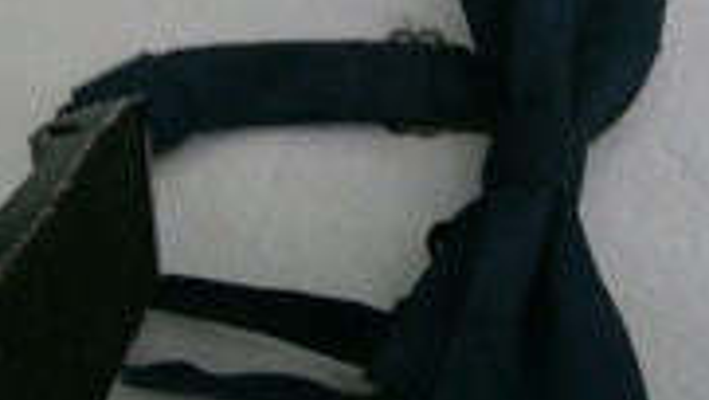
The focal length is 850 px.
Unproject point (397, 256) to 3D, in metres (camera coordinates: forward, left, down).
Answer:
(0.165, -0.008, 0.011)

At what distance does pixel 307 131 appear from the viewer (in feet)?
0.581

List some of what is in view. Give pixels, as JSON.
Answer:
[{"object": "dark bow tie", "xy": [534, 237]}]

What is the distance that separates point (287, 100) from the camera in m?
0.172

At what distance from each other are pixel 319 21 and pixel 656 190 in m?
0.081

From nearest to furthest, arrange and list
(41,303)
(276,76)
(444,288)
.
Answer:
(41,303) < (444,288) < (276,76)

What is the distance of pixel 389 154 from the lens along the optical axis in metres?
0.176

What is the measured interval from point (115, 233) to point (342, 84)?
0.090 m

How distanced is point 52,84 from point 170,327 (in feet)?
0.198

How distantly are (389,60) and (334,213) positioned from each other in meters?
0.033

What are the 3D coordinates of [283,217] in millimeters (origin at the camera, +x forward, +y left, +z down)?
(167, 14, 3)

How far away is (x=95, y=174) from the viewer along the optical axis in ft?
0.279

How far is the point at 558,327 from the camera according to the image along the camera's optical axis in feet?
0.462

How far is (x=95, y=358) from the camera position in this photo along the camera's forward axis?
0.083 m

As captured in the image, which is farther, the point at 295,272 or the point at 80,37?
the point at 80,37

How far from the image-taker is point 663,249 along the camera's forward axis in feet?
0.557

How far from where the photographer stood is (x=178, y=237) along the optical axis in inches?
6.44

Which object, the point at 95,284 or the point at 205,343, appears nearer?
the point at 95,284
